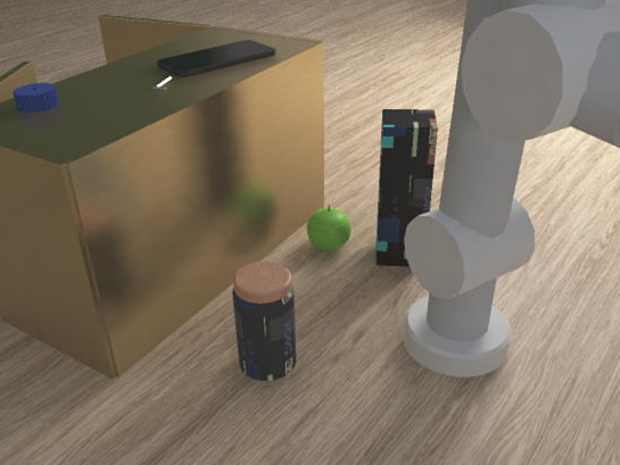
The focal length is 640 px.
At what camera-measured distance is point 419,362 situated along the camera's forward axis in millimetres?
763

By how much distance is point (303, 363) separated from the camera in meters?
0.771

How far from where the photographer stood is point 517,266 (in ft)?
2.351

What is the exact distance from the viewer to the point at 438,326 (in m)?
0.755

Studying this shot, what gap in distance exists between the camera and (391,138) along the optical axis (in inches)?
33.15

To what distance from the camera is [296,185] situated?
99.6 cm

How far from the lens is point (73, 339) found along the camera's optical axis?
75.7 cm

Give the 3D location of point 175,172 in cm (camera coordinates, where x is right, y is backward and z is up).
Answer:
(-15.7, -74.4, 7.0)

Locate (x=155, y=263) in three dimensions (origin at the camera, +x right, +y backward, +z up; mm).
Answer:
(-184, -755, -37)

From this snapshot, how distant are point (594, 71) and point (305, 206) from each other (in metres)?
0.626

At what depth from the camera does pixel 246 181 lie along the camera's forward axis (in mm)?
875

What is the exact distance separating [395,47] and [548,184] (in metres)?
0.918

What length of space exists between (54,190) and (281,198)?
399 mm

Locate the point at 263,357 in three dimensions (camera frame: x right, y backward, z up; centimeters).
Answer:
(-5.3, -71.8, -14.1)

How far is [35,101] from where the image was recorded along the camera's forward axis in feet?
2.370
